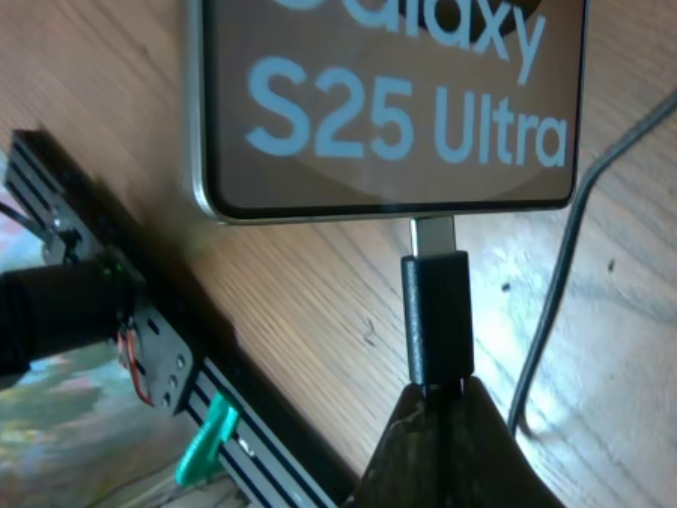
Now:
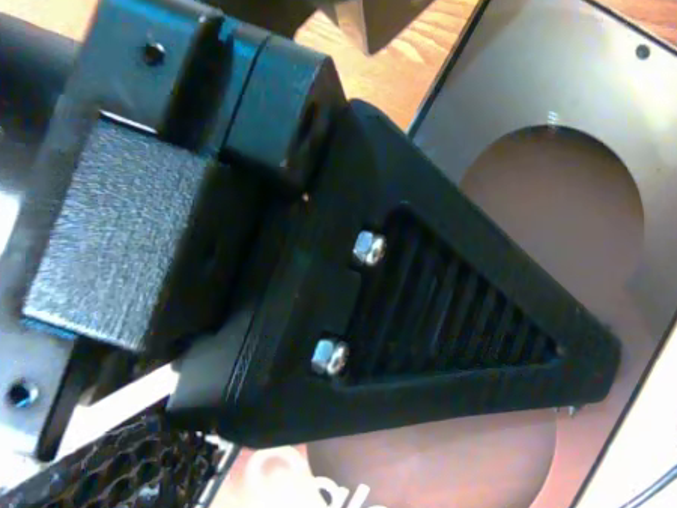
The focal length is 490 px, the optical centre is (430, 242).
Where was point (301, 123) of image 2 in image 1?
moved
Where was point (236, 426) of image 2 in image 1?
moved
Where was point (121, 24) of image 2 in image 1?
moved
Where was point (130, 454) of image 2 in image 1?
on the gripper
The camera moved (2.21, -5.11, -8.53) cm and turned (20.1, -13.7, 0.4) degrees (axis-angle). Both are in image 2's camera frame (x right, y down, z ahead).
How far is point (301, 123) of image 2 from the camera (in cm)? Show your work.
In image 1: it moved, so can't triangulate
Estimated depth: about 7.4 cm
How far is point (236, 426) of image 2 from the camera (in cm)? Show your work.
In image 1: it moved, so can't triangulate
Estimated depth: about 8.4 cm
